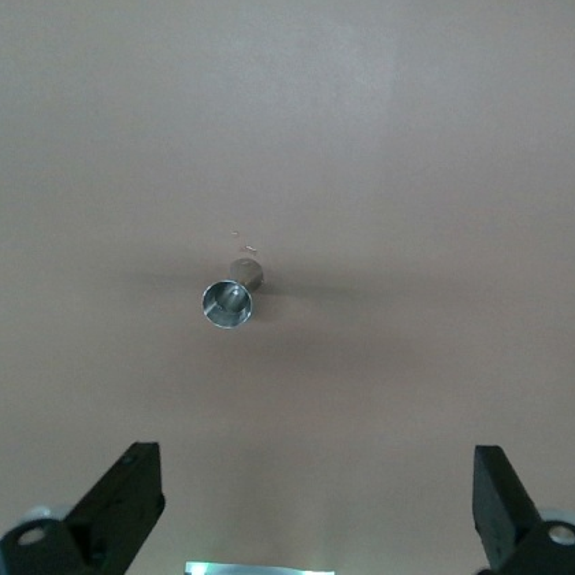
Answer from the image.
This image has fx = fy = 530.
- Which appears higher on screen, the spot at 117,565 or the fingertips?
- In the image, the fingertips appear higher than the spot at 117,565.
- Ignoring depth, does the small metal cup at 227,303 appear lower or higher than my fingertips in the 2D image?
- The small metal cup at 227,303 is higher in the 2D image.
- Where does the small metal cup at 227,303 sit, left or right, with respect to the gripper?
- Left for the small metal cup at 227,303.
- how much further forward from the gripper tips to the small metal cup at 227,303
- The small metal cup at 227,303 is 36.1 centimeters ahead.
